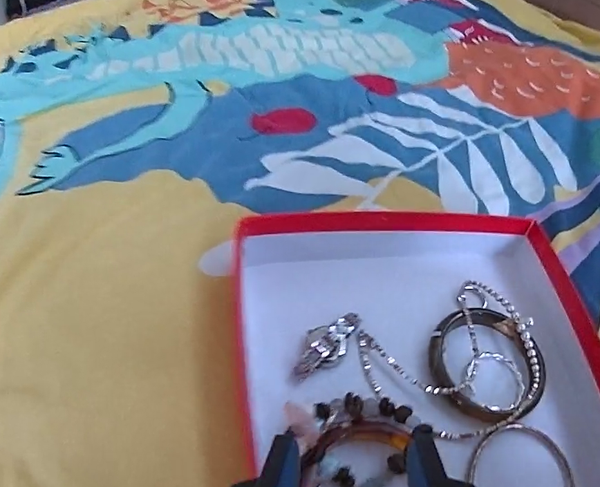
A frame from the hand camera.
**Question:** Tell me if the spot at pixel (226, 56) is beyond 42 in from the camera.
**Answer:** no

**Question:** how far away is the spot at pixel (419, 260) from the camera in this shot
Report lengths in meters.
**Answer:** 0.278 m

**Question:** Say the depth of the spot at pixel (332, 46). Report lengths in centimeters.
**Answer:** 56.3 cm

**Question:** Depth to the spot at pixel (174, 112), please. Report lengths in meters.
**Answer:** 0.403 m

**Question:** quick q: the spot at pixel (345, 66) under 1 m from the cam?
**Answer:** yes

